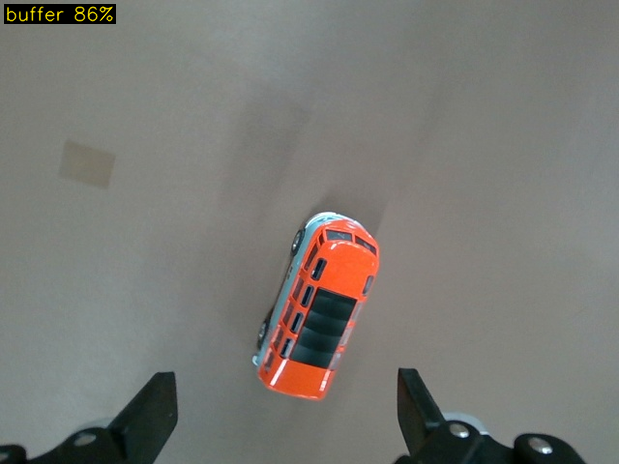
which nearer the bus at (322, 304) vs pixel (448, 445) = pixel (448, 445)
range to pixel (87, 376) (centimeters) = 26.6
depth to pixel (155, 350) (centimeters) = 27.2
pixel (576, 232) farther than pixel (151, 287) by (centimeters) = 5.8
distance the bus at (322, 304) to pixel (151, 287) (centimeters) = 12.3
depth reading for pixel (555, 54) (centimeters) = 28.7
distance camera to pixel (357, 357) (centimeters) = 30.4
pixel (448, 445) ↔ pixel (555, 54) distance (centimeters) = 31.1
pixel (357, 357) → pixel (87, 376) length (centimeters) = 20.1
